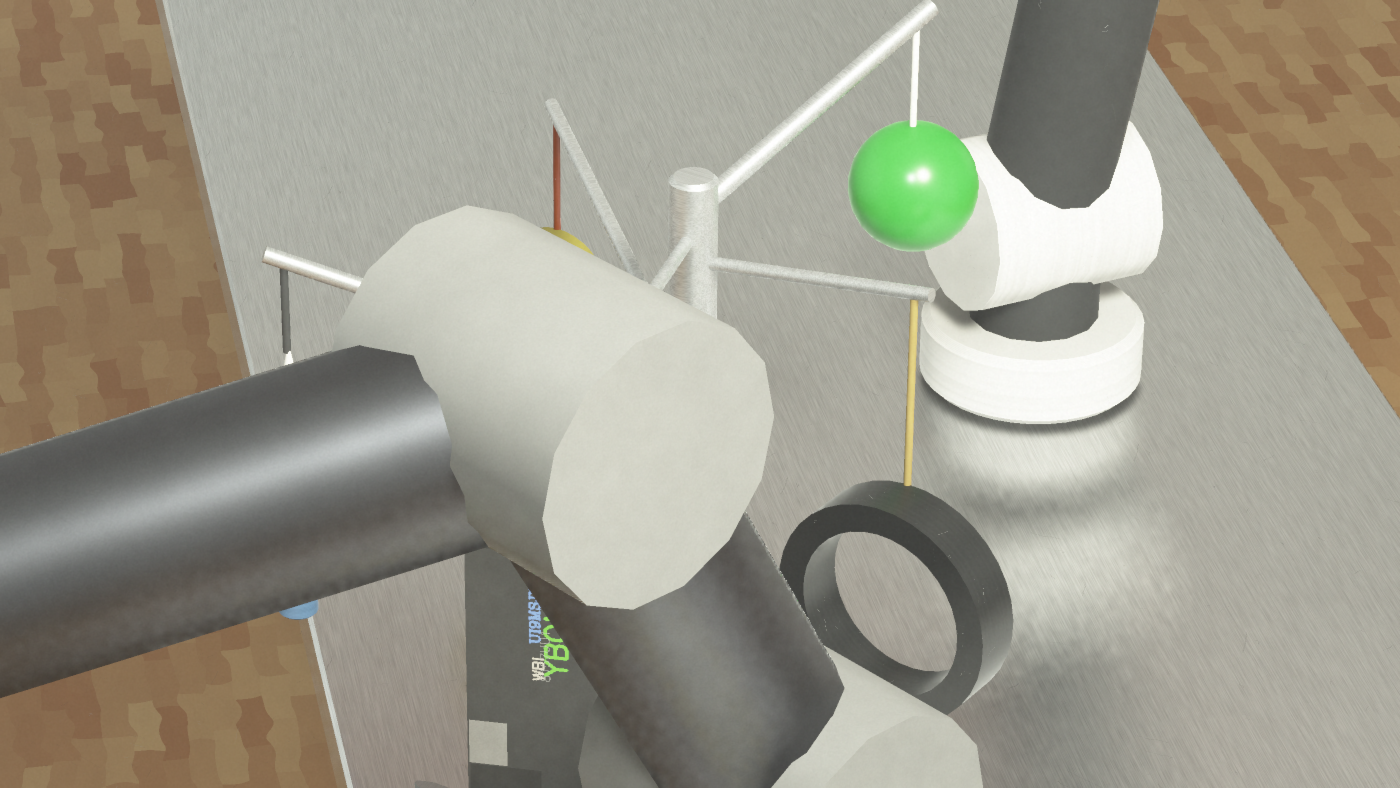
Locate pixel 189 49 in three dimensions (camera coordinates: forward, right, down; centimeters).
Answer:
(252.3, -28.7, -19.4)

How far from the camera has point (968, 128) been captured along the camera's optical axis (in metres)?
2.44

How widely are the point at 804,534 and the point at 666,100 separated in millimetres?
642

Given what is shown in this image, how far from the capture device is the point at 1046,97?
207.5cm

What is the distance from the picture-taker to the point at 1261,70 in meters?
4.12

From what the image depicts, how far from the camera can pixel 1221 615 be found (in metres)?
2.01

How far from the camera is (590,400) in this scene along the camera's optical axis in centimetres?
133.6

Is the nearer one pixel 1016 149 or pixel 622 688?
pixel 622 688

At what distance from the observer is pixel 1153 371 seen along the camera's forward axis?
2206mm

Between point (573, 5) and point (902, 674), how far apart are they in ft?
2.57

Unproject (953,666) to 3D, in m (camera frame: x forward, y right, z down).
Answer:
(1.852, 0.105, 0.113)

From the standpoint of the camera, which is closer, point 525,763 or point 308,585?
point 308,585

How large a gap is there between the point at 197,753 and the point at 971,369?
1113 mm

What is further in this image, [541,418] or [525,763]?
[525,763]

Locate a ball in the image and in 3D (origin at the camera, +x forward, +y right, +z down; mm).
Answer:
(913, 186), at (1912, 91, -88)

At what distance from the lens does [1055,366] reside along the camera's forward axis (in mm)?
2142

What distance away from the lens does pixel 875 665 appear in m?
1.90

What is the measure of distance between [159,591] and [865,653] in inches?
22.89
